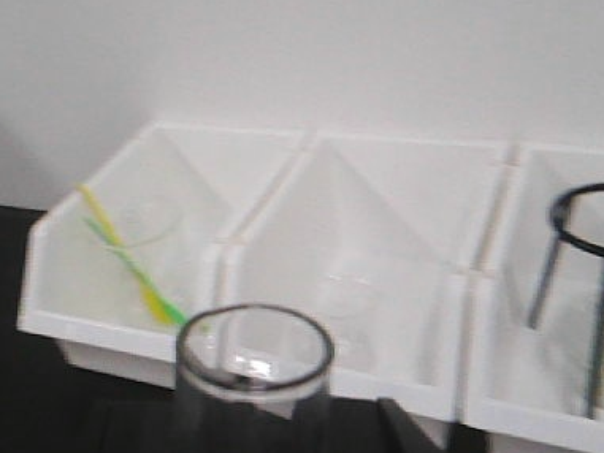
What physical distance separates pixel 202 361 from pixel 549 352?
50.2 centimetres

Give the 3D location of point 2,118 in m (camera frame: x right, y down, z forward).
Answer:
(-0.308, -0.112, 0.794)

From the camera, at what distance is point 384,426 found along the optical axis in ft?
0.349

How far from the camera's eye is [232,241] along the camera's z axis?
0.539m

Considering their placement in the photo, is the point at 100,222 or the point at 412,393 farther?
the point at 100,222

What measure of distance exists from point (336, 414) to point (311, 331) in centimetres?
1.2

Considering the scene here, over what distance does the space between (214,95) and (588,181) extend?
31.2 cm

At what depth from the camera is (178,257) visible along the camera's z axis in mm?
646

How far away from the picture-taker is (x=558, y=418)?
441 millimetres

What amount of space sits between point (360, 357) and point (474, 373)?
13.7 centimetres

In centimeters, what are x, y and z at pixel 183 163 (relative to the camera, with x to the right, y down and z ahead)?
(-10.9, -5.7, 71.4)

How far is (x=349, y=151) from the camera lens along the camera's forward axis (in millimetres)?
662

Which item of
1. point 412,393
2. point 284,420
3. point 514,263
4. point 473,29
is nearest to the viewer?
point 284,420

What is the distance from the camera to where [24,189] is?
2.758ft

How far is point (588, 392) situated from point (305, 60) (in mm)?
329

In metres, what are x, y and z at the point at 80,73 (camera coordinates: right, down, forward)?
(-0.208, -0.144, 0.728)

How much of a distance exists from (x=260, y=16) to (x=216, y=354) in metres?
0.563

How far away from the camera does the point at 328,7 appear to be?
612 millimetres

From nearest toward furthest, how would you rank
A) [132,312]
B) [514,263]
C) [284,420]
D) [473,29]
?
[284,420]
[514,263]
[473,29]
[132,312]

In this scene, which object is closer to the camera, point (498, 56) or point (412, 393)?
point (412, 393)

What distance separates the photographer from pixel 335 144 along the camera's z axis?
0.664 meters

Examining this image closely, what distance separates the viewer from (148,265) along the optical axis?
62.8 centimetres

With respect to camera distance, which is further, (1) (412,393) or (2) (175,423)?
(1) (412,393)
